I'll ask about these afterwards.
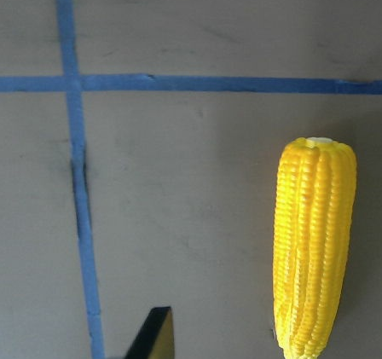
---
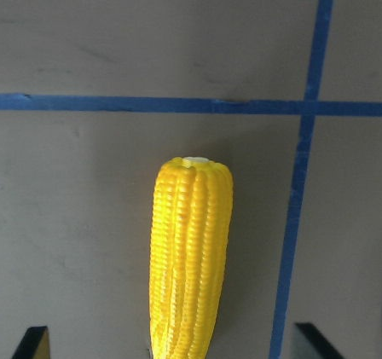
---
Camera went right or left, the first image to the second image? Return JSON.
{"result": "right"}
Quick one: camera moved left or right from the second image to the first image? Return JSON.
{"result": "left"}
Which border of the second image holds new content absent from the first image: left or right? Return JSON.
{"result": "right"}
